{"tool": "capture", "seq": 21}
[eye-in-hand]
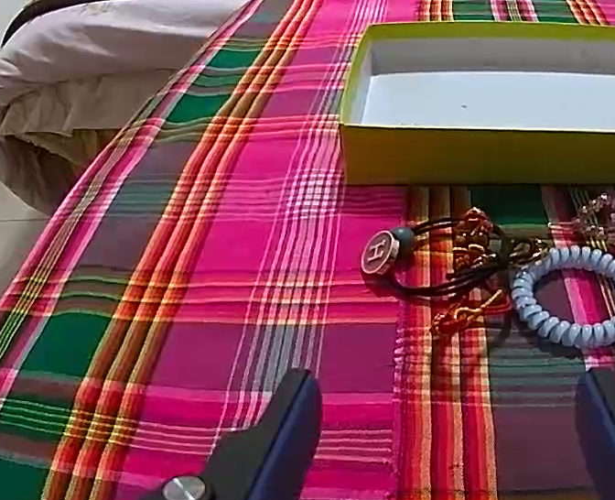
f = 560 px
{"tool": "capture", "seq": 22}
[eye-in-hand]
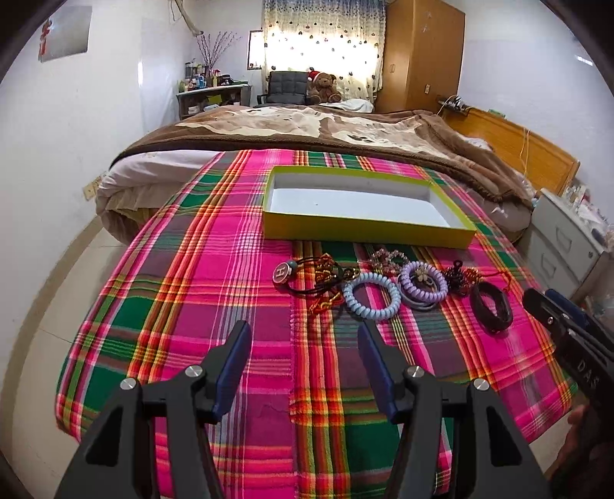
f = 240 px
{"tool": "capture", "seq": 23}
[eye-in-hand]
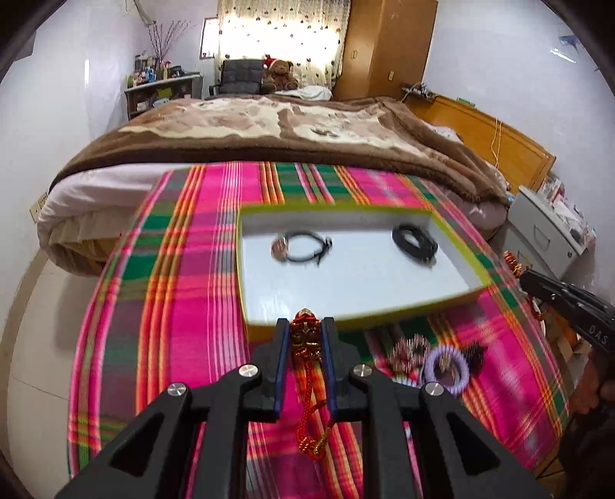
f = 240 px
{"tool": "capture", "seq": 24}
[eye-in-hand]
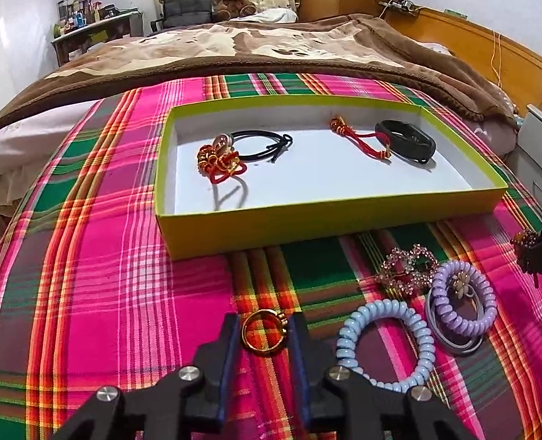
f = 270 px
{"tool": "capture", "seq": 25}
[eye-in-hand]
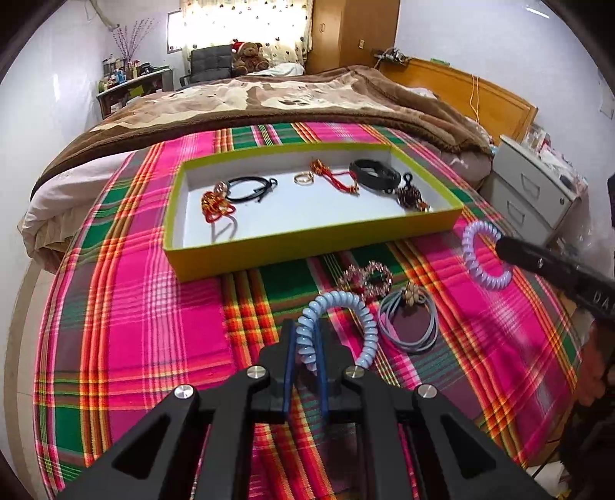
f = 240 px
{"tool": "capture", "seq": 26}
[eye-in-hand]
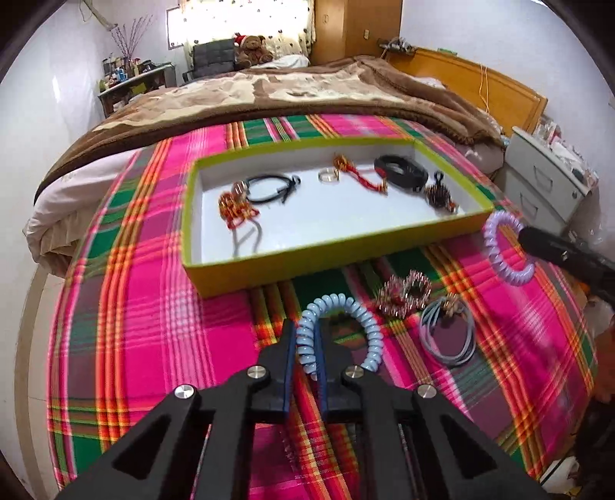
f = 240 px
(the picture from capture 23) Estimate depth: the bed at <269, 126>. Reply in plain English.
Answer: It's about 33 in away.
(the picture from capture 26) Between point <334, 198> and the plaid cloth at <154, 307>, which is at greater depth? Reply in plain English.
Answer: Probably point <334, 198>.
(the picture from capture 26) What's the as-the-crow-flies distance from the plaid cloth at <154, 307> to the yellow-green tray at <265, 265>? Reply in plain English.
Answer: Approximately 4 in.
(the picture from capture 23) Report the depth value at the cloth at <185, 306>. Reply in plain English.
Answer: Roughly 7 in.
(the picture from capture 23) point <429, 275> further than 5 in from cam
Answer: yes
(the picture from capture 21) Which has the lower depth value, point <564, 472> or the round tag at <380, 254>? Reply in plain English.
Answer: Point <564, 472> sits closer.
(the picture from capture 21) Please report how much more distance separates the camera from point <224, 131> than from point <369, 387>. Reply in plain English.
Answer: 6 in farther.
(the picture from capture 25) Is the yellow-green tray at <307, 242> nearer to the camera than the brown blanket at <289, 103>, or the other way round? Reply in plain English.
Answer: The yellow-green tray, by the look of it.
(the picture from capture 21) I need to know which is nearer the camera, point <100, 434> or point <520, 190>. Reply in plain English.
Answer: That's point <100, 434>.
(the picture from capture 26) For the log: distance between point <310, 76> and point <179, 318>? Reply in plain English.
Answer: Best guess: 59 in.
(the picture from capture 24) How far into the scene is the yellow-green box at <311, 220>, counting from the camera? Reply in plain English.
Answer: 6 in or so.
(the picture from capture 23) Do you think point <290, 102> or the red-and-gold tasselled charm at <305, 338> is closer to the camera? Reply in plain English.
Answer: It's the red-and-gold tasselled charm at <305, 338>.
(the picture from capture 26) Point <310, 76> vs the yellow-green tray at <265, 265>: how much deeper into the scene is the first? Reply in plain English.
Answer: My estimate is 37 in.
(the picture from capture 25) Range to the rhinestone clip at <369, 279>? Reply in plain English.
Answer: Depth: 7 in.
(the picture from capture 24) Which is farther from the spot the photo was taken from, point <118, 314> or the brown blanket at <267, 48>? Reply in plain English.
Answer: It would be the brown blanket at <267, 48>.
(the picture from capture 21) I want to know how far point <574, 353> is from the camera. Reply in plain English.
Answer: Point <574, 353> sits about 7 in away.
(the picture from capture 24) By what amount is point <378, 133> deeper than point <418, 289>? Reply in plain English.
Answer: Approximately 4 in.
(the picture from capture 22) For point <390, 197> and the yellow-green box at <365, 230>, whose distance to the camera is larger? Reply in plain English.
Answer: It would be point <390, 197>.
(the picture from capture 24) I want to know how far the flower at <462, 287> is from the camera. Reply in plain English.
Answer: About 5 in from the camera.
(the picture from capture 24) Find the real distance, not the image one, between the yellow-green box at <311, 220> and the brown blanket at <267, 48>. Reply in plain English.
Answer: roughly 36 in
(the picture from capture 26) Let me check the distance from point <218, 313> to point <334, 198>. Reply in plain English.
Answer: About 6 in, straight-line.
